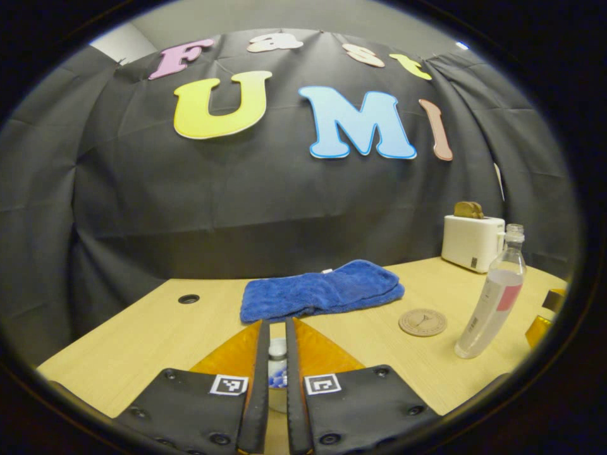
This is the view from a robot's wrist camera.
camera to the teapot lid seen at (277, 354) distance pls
8.8 centimetres

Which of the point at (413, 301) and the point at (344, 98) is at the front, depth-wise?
the point at (413, 301)

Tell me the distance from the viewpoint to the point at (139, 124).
44.2 centimetres

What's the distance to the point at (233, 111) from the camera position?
51.9 centimetres

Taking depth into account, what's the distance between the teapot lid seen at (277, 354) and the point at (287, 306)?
29.3 centimetres

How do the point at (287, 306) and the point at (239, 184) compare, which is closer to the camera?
the point at (287, 306)

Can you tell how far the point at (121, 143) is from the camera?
42.6 centimetres

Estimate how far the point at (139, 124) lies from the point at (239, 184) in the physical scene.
47.6 centimetres

